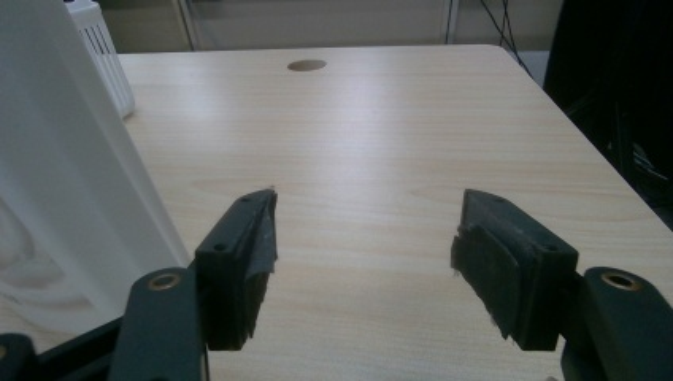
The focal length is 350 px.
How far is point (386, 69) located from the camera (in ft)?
1.61

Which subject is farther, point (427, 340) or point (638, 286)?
point (427, 340)

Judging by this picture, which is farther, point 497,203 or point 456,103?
point 456,103

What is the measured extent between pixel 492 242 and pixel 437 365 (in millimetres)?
94

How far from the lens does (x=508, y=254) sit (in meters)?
0.08

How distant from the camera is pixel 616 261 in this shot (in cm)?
19.0

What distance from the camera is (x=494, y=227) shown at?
0.276ft

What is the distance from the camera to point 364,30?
1527 mm

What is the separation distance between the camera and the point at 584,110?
109.9 cm

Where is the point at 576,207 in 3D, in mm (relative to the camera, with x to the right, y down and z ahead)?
(160, 11, 228)

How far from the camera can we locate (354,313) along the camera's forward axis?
17.5 centimetres

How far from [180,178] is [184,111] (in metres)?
0.16

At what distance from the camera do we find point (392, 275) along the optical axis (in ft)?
0.63

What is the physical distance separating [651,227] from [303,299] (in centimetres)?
21.3

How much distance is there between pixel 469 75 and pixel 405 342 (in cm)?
39.4

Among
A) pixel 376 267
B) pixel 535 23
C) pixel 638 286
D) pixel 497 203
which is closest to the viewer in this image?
pixel 638 286

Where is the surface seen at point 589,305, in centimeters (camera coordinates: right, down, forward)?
(4.5, 2.1, 6.1)
